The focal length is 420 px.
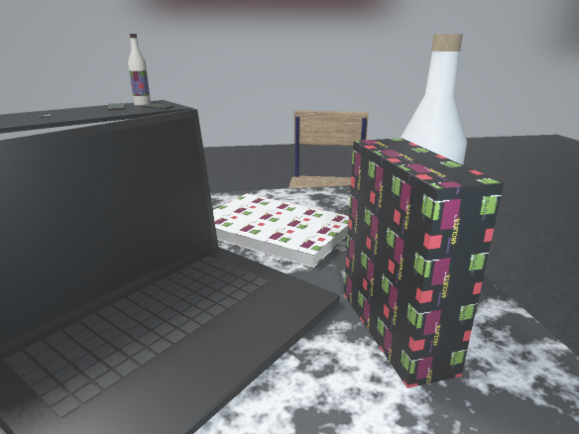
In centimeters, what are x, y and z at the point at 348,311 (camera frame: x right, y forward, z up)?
(7.0, 49.8, -11.2)

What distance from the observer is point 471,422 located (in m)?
0.35

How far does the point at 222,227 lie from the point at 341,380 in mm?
341

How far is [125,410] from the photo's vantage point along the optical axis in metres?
0.35

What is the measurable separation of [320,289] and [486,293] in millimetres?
212

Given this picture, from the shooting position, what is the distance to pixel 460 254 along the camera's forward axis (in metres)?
0.34

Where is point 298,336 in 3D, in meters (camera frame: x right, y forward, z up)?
(0.010, 0.446, -0.126)

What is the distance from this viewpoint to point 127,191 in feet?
1.64

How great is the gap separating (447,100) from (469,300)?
230 mm

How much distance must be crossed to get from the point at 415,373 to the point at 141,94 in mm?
1895

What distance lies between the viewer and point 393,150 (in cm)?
41.6

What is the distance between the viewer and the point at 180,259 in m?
0.58

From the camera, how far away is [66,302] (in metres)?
0.46

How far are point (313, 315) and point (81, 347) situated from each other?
240 millimetres

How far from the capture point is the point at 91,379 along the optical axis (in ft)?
1.26

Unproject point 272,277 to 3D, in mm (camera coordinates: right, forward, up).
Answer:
(-22, 545, -79)

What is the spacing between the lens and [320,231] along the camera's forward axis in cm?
65.5

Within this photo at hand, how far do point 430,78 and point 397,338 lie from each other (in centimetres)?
28.6
